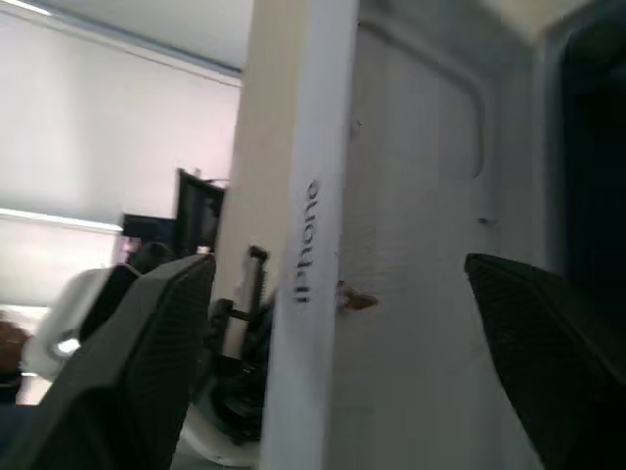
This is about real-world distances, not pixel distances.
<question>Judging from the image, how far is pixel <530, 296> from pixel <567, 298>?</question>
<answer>~0.6 centimetres</answer>
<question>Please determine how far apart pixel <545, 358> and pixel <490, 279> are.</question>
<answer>Straight line: 2.4 centimetres.</answer>
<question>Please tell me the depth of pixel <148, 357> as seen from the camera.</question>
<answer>6.0 centimetres or so.</answer>
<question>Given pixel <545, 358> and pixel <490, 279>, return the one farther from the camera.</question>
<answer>The farther one is pixel <490, 279>.</answer>
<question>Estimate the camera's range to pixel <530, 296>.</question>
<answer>Looks like 7.4 centimetres.</answer>
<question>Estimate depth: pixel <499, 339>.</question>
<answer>Estimated at 8.6 centimetres.</answer>
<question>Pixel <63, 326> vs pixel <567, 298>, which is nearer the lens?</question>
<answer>Pixel <567, 298>, by the look of it.</answer>
